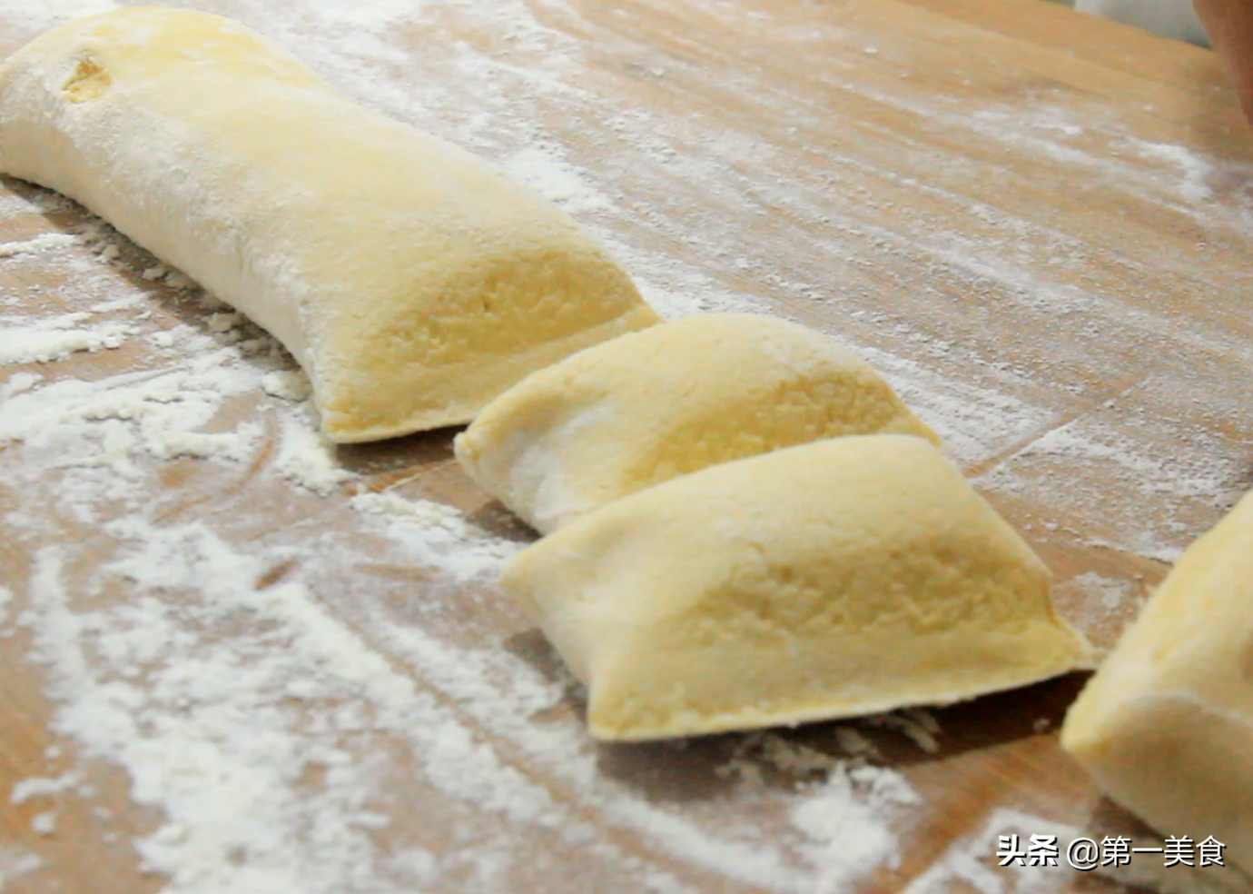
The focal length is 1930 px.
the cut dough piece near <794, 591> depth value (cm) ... 23
